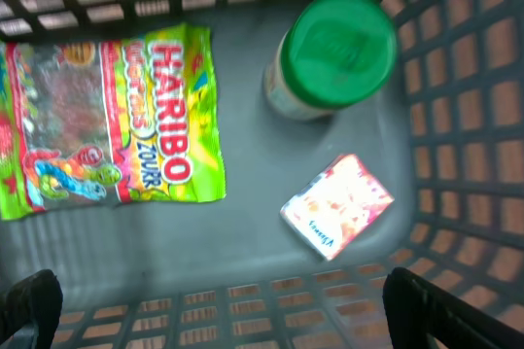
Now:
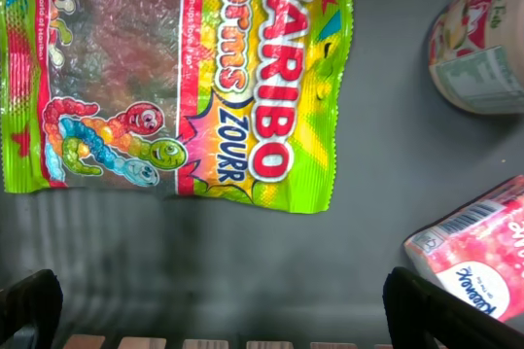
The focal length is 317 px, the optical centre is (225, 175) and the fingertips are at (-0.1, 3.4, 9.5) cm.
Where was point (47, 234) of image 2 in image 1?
[34, 248]
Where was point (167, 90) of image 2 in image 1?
[102, 135]
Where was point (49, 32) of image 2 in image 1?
[22, 110]
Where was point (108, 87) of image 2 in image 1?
[64, 139]
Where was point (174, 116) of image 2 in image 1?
[109, 150]
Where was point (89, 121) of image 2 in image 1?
[55, 161]
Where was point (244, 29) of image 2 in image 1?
[142, 93]
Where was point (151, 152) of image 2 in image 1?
[97, 175]
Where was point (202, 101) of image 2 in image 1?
[125, 139]
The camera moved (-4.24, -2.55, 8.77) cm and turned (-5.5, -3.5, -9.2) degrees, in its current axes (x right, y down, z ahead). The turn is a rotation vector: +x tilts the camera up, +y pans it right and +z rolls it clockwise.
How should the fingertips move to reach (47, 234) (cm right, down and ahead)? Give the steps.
Match in image 1: (34, 248)
Lens distortion: small
Corrected for the turn = (34, 248) rotated by (5.5, 3.5, 9.2) degrees = (55, 186)
Shift in y = 186 - 234 = -48 px
Pixels from centre = 186 - 175 = 11 px
Depth = (focal length * move down - pixels from centre * move ahead) / shift = (317 * (-2.55) - 11 * 8.77) / (-48) = (-808.35 - 96.47) / (-48) = -904.82 / (-48) = 18.9 cm
Right of the camera = (x - centre x) * depth / focal length = (47 - 225) * 18.9 / 317 = -10.6 cm
Down from the camera = (y - centre y) * depth / focal length = (234 - 175) * 18.9 / 317 = 3.5 cm
Offset = (right, down, depth) - fingertips = (-10.6, 3.5, 18.9) - (-0.1, 3.4, 9.5) = (-10.5, 0.1, 9.4) cm
Between the fingers? no
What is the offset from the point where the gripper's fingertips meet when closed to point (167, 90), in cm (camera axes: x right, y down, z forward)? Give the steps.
Match in image 1: (102, 135)
Lens distortion: small
Corrected for the turn = (102, 135) rotated by (5.5, 3.5, 9.2) degrees = (132, 87)
Shift in x = 132 - 167 = -35 px
Pixels from centre = 132 - 225 = -93 px
Depth = (focal length * move right - pixels from centre * move ahead) / shift = (317 * (-4.24) - (-93) * 8.77) / (-35) = (-1344.08 - (-815.61)) / (-35) = -528.47 / (-35) = 15.1 cm
Right of the camera = (x - centre x) * depth / focal length = (167 - 225) * 15.1 / 317 = -2.8 cm
Down from the camera = (y - centre y) * depth / focal length = (90 - 175) * 15.1 / 317 = -4.0 cm
Offset = (right, down, depth) - fingertips = (-2.8, -4.0, 15.1) - (-0.1, 3.4, 9.5) = (-2.7, -7.4, 5.6) cm
Between the fingers? no
